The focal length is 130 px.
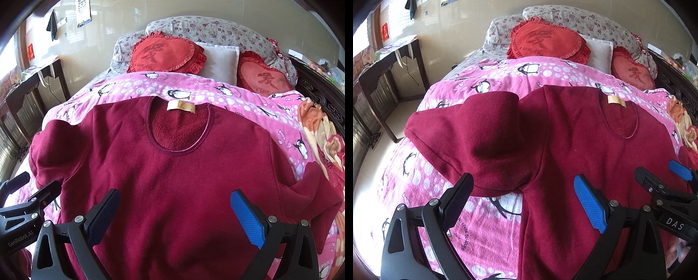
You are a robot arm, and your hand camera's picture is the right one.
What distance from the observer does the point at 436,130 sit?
203mm

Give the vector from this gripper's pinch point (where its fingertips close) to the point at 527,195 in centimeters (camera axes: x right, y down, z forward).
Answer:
(0.5, 3.1, 2.0)

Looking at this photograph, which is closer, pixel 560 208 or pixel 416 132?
pixel 560 208

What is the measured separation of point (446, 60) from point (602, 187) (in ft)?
5.164

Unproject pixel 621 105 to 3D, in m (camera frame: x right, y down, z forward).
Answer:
(0.206, -0.075, 0.217)

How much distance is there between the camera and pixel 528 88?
0.245 m

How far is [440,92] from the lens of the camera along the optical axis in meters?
0.264

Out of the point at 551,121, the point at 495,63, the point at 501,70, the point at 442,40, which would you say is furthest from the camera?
the point at 442,40

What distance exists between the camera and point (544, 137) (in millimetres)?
199

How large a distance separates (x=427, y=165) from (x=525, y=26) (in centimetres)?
80.1

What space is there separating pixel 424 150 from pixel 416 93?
186.3cm

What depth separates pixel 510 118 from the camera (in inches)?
6.34

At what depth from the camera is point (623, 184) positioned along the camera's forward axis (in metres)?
0.166

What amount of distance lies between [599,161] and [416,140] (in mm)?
328

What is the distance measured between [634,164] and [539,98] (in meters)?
0.211

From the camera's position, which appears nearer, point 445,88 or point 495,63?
point 445,88

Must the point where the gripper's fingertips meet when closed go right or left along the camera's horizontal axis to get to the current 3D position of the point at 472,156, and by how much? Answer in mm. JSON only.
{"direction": "left", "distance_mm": 57}

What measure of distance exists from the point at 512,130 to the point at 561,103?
0.346 feet

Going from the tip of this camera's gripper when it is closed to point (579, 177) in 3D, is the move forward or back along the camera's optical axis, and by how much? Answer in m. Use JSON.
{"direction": "back", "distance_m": 0.029}

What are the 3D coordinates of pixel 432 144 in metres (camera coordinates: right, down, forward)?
(-0.150, 0.006, 0.181)

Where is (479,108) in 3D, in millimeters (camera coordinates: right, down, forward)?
(-56, -42, 159)

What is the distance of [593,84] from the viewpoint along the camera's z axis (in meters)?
0.269

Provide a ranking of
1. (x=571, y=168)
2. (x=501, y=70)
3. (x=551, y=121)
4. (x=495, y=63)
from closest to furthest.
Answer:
1. (x=571, y=168)
2. (x=551, y=121)
3. (x=501, y=70)
4. (x=495, y=63)

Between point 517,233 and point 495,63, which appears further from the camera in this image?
point 495,63

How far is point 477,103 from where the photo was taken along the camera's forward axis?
0.162 m

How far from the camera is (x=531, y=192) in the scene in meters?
0.150

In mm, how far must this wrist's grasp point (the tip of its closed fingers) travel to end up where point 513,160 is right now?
34
